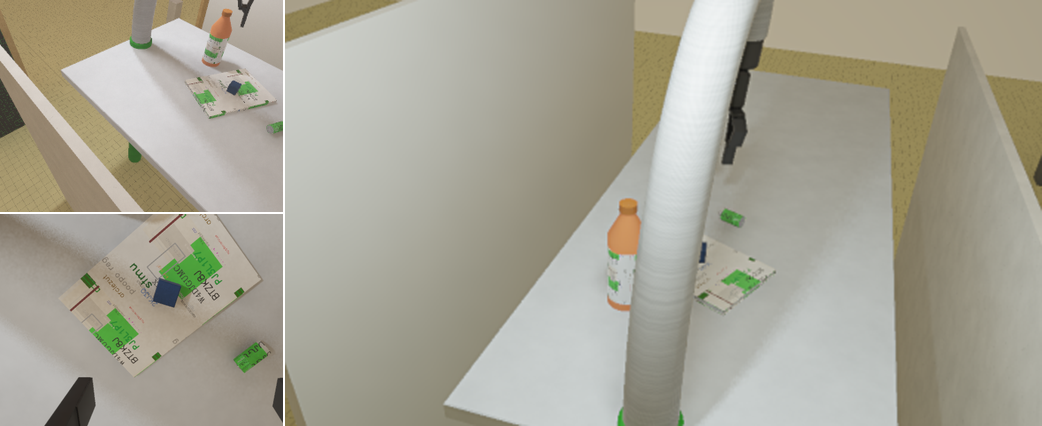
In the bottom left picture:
Would lining up on the battery at (252, 355) mean heading right? Answer yes or no.

Yes

How far the fingers are from the cube at (167, 293), in cm? Just the number.

19.5

So how far away from us is the battery at (252, 355) in this picture, in cm? Just the number.

34.7

